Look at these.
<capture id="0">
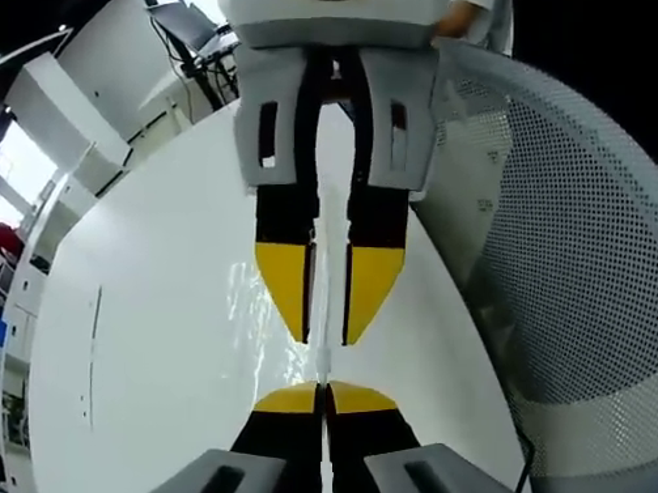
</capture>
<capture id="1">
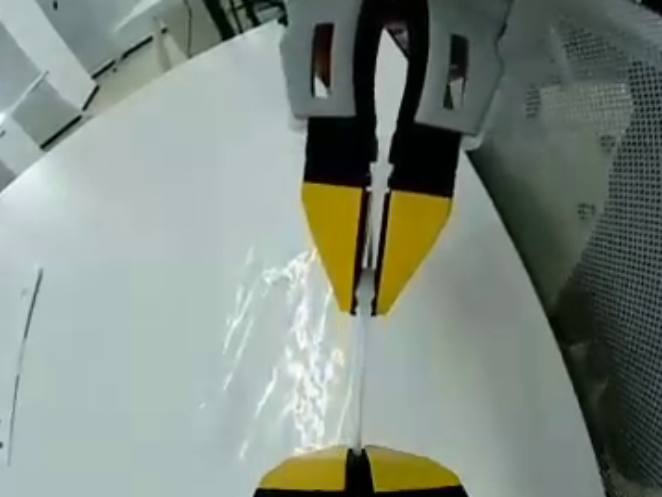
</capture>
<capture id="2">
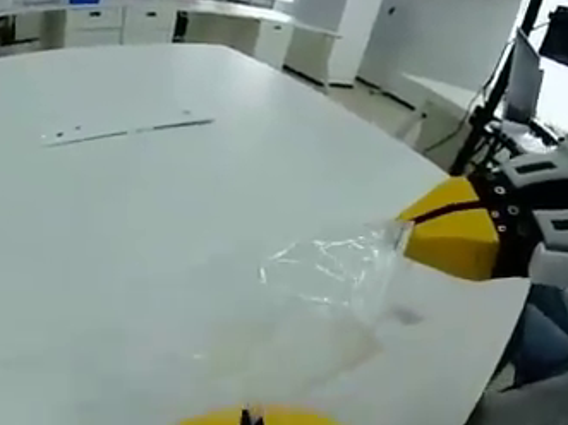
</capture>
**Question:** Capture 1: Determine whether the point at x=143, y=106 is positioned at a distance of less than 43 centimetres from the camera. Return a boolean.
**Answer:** False

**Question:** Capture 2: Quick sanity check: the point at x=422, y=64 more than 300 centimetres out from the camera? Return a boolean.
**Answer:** True

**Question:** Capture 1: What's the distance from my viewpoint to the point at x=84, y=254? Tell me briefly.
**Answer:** Looks like 44.2 centimetres.

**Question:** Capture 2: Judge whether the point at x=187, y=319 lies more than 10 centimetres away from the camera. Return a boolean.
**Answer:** True

